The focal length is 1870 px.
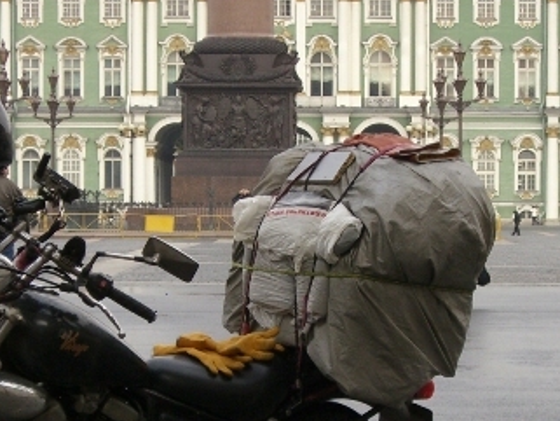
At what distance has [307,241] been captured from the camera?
637 cm

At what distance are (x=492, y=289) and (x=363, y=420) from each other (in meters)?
20.6

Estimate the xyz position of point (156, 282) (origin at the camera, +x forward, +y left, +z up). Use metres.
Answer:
(28.23, 1.86, -1.08)

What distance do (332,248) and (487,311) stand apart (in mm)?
15691

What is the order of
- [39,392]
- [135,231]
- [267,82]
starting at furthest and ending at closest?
[135,231], [267,82], [39,392]

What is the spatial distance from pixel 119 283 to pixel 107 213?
107 feet

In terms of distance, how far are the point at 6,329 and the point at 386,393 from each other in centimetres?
135

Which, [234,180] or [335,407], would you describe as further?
[234,180]

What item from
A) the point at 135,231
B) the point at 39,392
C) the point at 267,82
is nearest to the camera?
the point at 39,392

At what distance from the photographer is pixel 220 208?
5008cm

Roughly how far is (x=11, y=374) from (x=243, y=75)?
41580 millimetres

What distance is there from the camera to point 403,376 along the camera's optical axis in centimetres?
623

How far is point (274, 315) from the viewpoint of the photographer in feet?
21.1

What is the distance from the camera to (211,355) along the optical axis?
6.14 m

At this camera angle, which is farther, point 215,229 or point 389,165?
point 215,229

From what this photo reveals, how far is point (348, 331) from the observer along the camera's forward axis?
6.16 meters

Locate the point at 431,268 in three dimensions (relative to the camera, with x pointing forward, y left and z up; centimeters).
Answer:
(621, -50, -19)

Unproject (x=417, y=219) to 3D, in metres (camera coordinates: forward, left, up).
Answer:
(6.18, -0.45, -0.03)

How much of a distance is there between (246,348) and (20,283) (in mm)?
910

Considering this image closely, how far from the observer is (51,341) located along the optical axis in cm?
570

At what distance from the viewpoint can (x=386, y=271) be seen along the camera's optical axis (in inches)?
243

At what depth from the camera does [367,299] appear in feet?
20.2
